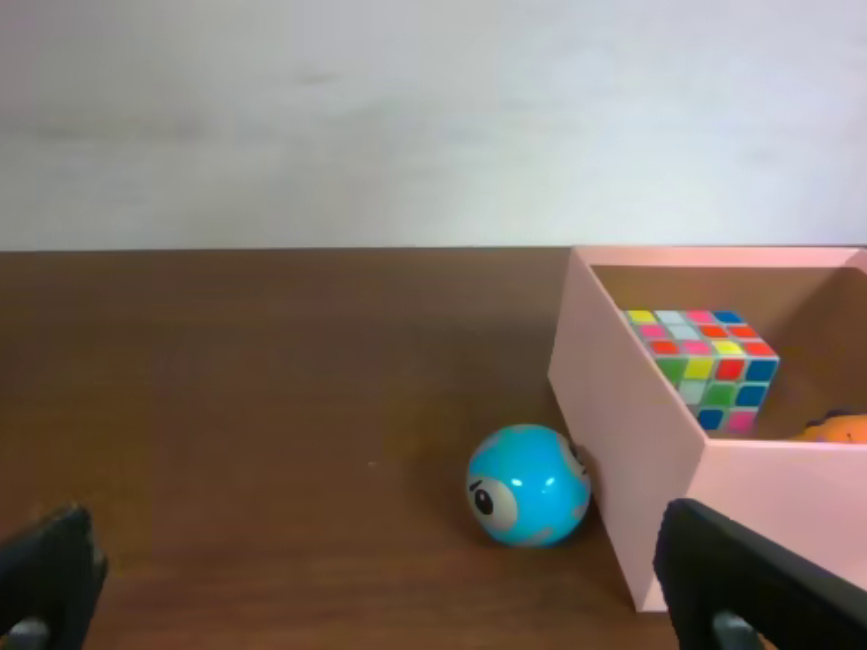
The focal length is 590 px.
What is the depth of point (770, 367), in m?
0.343
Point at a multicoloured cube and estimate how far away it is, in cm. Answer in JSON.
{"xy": [703, 367], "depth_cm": 34.6}
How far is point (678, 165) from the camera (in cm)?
58.6
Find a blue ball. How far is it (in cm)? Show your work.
Pixel: (528, 486)
Edges: (465, 486), (591, 486)
Span in the image = 591 − 465 = 126 px
True span ≈ 6.0 cm
Distance from the camera = focal length × true span / span in the image = 590 × 6.0 / 126 = 28.1 cm
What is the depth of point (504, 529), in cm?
27.1
